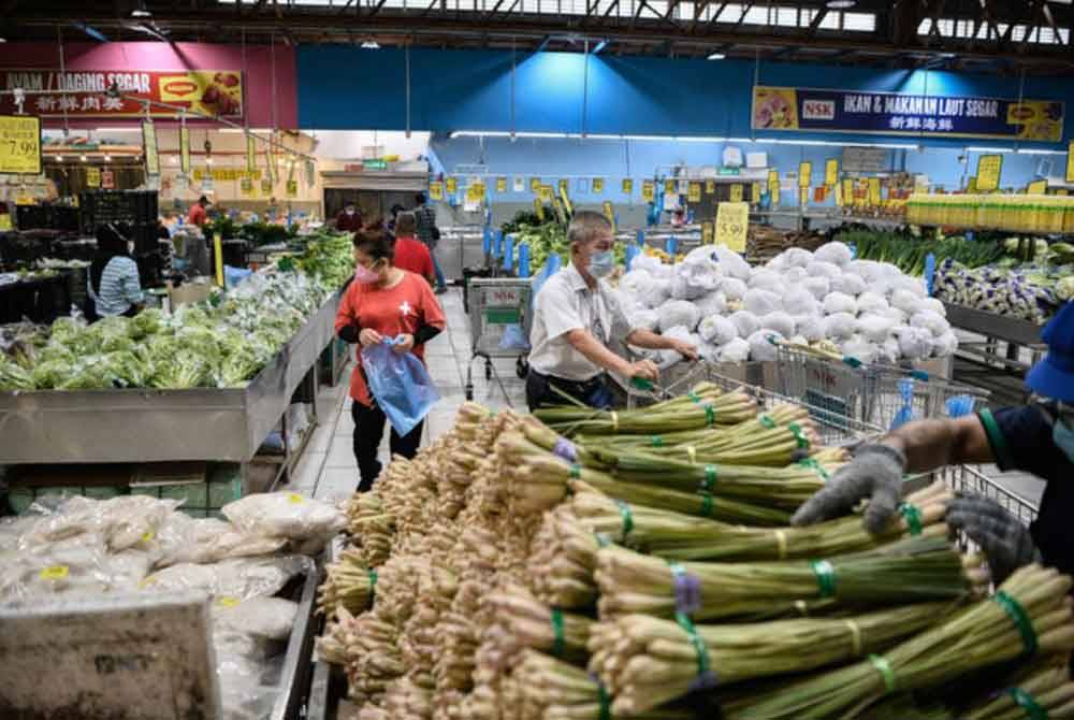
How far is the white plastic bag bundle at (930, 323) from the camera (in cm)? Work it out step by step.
Endpoints: (913, 314), (949, 331)
Actual span ≈ 24.3 cm
Apparent span = √((949 − 913)² + (331 − 314)²) = 40 px
Focal length ≈ 870 px
Depth = focal length × actual span / apparent span = 870 × 24.3 / 40 = 528.5 cm
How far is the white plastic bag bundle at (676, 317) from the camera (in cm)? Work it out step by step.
Endpoints: (657, 315), (701, 315)
Actual span ≈ 26.6 cm
Apparent span = 701 − 657 = 44 px
Depth = focal length × actual span / apparent span = 870 × 26.6 / 44 = 526.0 cm
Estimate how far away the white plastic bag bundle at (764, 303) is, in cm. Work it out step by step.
Endpoints: (742, 301), (782, 301)
Actual span ≈ 24.2 cm
Apparent span = 782 − 742 = 40 px
Depth = focal length × actual span / apparent span = 870 × 24.2 / 40 = 526.4 cm
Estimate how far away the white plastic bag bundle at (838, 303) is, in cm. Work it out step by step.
Endpoints: (822, 303), (857, 303)
Actual span ≈ 21.6 cm
Apparent span = 857 − 822 = 35 px
Depth = focal length × actual span / apparent span = 870 × 21.6 / 35 = 536.9 cm
